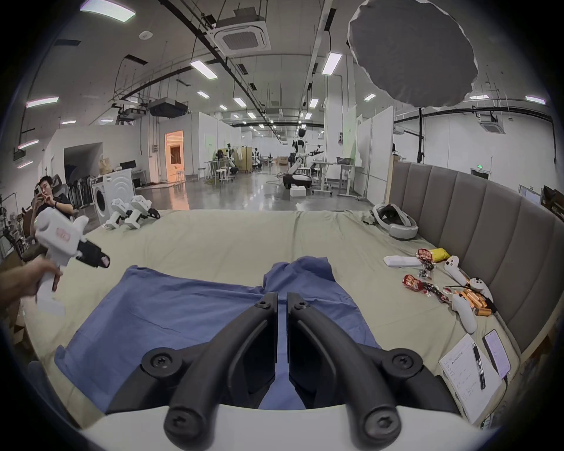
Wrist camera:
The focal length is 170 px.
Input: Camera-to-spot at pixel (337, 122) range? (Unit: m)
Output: 4.93 m
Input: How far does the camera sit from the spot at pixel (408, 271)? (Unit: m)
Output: 0.43 m
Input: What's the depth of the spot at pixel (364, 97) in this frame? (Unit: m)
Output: 4.91 m
